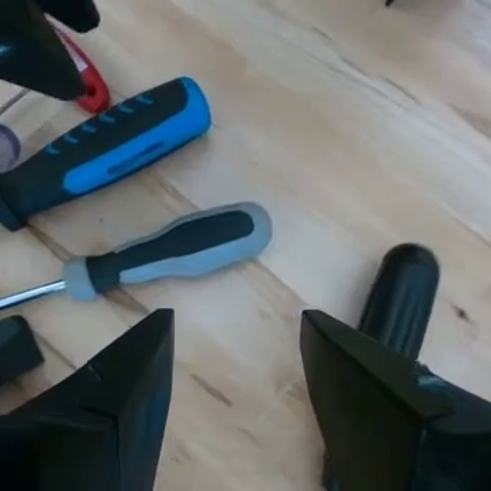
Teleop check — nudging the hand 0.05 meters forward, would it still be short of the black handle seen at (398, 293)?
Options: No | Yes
Yes

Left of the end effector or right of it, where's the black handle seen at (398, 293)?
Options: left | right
right

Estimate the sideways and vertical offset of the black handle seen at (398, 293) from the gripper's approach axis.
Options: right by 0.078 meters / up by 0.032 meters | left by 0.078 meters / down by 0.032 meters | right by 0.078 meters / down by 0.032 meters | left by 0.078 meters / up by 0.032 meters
right by 0.078 meters / down by 0.032 meters

